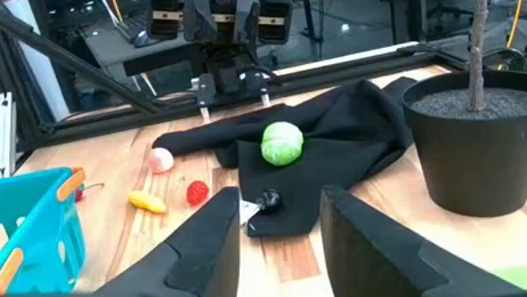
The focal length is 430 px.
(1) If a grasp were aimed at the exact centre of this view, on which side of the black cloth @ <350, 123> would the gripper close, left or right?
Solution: left
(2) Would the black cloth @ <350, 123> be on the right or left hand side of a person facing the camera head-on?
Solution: left
